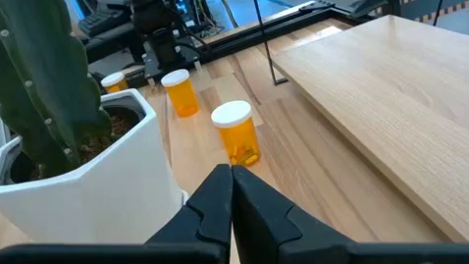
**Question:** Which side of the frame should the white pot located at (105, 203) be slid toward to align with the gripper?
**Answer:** right

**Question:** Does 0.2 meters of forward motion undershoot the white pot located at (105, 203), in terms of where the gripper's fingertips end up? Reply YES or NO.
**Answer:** NO

